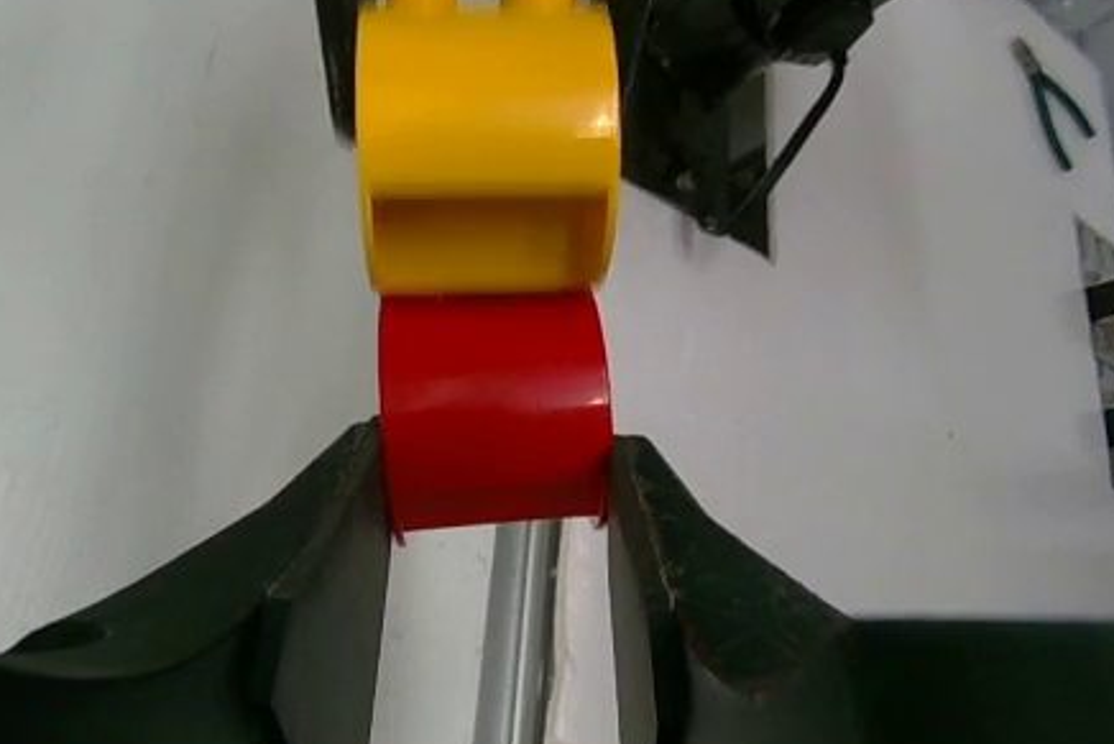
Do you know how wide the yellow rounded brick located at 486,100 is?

1.2 inches.

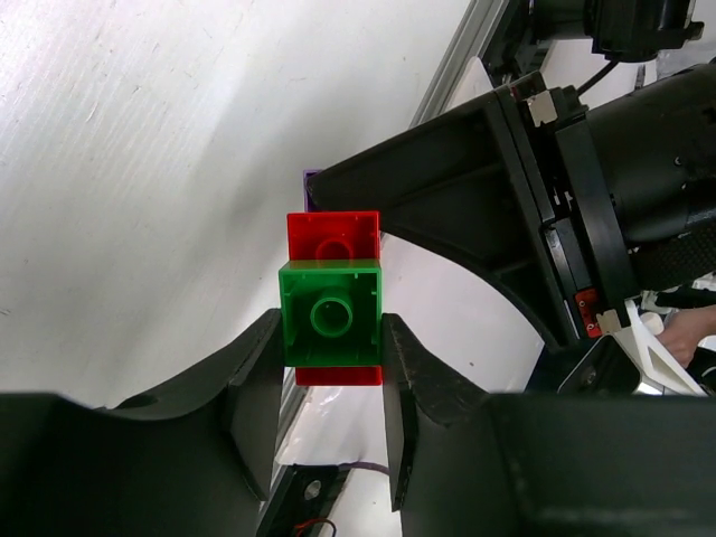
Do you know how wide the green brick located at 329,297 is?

1.2 inches.

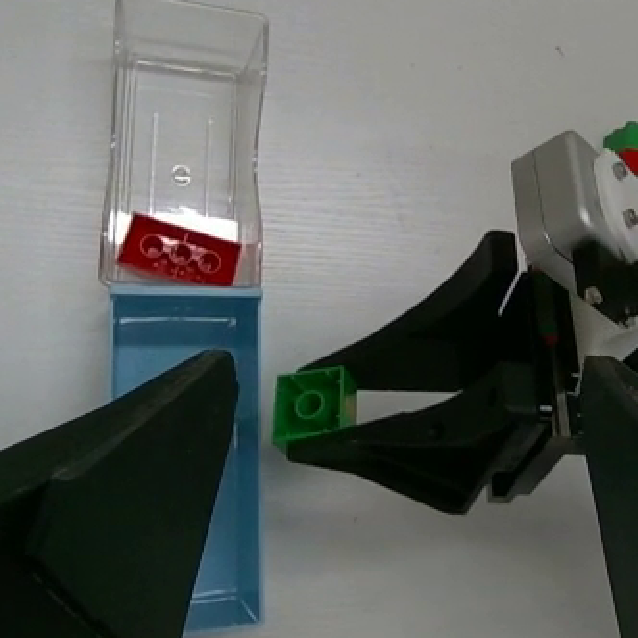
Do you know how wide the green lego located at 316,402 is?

1.4 inches.

